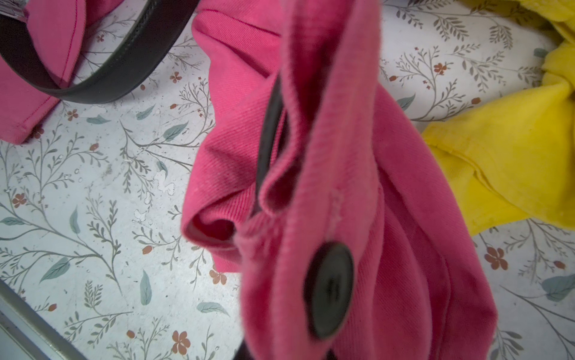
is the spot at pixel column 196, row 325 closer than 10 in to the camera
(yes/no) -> Yes.
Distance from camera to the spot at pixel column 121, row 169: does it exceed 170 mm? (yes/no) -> Yes.
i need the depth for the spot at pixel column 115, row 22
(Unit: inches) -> 10.6
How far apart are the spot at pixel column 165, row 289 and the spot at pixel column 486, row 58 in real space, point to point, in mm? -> 403
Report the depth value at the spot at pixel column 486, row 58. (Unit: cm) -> 21.8
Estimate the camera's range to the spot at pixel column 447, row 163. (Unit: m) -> 0.183
